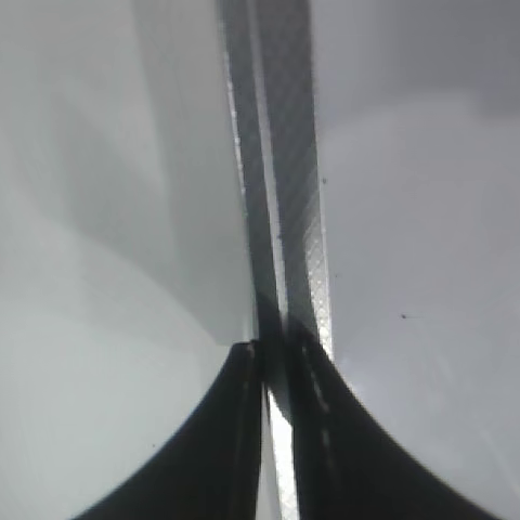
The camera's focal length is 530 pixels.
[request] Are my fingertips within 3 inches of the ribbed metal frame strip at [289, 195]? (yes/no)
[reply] Yes
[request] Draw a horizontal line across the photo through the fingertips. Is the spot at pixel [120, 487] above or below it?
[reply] Below
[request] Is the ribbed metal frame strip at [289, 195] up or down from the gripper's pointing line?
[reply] Up
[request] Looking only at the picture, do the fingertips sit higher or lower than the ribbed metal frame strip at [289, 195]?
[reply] Lower
